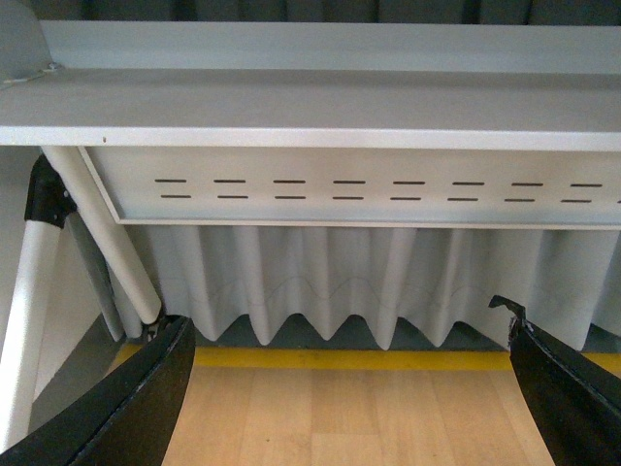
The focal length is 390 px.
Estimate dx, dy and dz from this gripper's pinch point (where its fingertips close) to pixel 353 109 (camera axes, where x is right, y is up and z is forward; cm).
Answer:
(4.1, 16.9, 33.9)

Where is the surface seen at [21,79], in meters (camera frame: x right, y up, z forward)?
(-0.360, 0.199, 0.479)

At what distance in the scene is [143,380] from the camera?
0.246ft

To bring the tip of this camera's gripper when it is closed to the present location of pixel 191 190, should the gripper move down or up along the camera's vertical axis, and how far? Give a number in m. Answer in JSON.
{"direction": "up", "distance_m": 0.091}

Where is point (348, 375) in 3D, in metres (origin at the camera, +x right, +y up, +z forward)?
(0.077, -0.272, 0.772)

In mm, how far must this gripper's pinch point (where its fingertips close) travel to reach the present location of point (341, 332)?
760

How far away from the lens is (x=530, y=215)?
23.72 inches

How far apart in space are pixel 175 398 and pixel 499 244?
2.301 ft

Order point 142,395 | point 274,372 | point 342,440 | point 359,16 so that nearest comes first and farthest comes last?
point 142,395 < point 359,16 < point 342,440 < point 274,372

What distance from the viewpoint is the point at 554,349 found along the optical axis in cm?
8.3

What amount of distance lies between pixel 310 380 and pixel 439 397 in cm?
24.5

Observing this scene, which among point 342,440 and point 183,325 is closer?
point 183,325

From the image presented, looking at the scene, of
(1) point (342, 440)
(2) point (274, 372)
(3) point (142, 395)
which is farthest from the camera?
(2) point (274, 372)

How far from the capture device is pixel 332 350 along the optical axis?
2.708 ft

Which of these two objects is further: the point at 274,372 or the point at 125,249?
the point at 274,372

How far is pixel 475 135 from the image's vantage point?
40.0cm

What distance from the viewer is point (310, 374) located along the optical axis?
2.539 feet

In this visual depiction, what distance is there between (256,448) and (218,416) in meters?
0.095

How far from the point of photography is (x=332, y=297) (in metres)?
0.753

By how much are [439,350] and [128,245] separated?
2.119 feet

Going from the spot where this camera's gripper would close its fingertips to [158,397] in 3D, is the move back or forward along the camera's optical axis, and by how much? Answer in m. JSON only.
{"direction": "back", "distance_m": 0.021}

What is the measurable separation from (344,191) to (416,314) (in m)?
0.381

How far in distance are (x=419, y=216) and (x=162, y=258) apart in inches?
18.48

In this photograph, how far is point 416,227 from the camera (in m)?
0.646

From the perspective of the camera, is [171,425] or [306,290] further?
[306,290]

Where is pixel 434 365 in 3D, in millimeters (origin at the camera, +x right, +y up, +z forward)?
(255, -260, 792)

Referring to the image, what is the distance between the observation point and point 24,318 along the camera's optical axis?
47.5 centimetres
